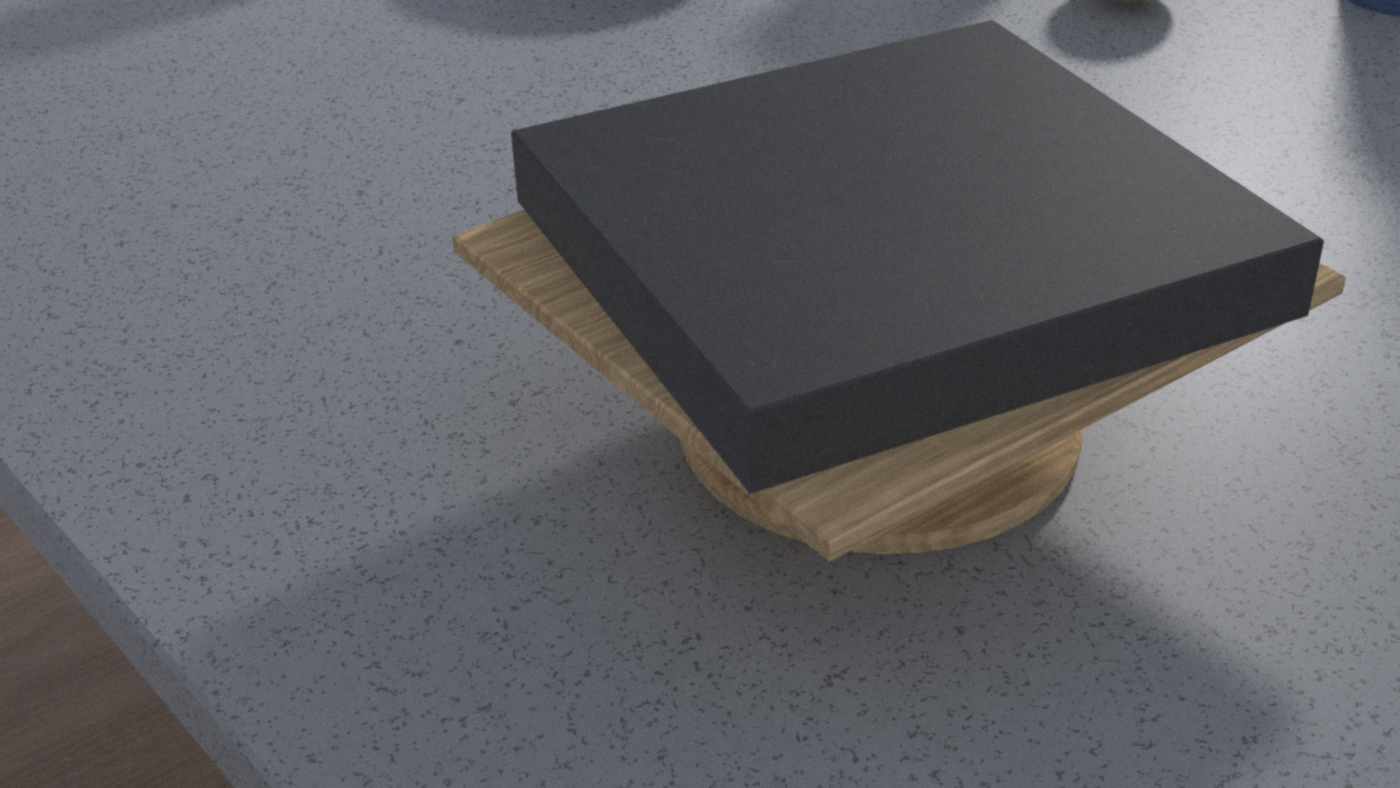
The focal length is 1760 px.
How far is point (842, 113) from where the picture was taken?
1.921ft

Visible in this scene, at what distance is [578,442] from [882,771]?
17.6cm

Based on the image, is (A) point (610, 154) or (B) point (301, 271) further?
(B) point (301, 271)

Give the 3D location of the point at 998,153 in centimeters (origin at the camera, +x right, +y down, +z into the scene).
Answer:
(9.5, -7.7, 56.1)

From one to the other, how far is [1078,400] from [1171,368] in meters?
0.034

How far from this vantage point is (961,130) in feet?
1.883

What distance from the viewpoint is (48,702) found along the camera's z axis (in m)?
1.370

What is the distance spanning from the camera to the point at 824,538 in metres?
0.454

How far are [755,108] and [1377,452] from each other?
0.238 meters

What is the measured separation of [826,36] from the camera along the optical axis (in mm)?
867

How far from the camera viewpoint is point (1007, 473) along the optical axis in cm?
57.2

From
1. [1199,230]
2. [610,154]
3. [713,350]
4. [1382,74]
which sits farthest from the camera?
[1382,74]

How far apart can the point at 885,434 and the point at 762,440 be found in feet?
0.128

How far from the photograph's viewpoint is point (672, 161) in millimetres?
561

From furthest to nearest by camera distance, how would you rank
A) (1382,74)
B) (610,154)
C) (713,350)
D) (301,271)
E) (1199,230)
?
(1382,74) → (301,271) → (610,154) → (1199,230) → (713,350)

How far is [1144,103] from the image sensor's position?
2.625 ft

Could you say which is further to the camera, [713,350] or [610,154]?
[610,154]

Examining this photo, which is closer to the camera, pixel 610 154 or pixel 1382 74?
pixel 610 154

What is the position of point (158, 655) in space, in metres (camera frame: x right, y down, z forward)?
(-0.162, 0.078, 0.527)

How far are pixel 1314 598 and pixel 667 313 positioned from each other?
0.216 metres

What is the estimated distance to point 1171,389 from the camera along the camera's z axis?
0.621m

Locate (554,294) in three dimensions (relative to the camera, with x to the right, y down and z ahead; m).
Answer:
(-0.046, -0.031, 0.551)

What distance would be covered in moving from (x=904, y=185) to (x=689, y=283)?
0.086 metres
